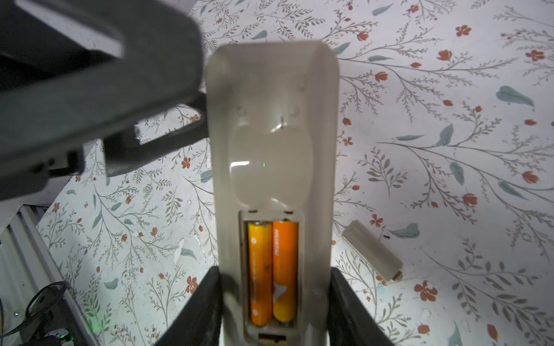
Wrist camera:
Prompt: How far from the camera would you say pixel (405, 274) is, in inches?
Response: Somewhere near 7.4 in.

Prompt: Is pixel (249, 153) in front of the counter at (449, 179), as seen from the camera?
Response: Yes

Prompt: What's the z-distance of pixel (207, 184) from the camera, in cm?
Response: I'd estimate 28.4 cm.

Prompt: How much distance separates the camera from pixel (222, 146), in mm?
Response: About 66 mm from the camera.

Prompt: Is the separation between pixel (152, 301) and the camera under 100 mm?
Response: No

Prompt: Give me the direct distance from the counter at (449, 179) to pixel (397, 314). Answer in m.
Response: It's about 0.135 m.

